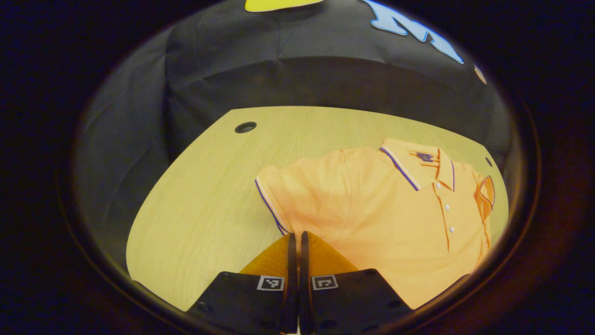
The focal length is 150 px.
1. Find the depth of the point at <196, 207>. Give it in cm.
18.3
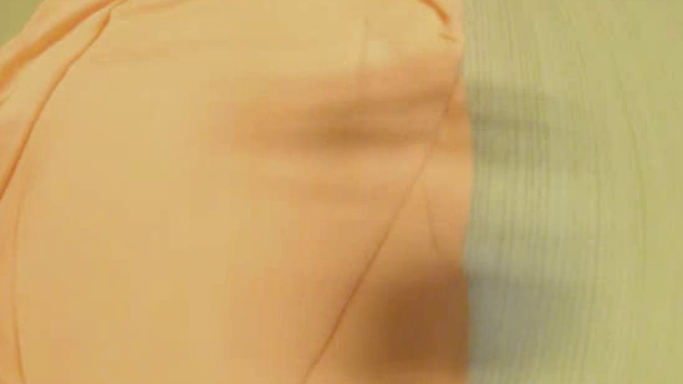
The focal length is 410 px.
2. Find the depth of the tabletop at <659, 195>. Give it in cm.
13.0
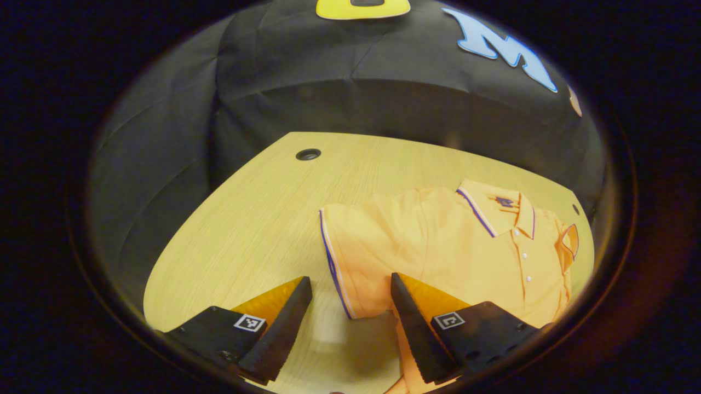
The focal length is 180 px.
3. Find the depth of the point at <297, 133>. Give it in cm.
48.2
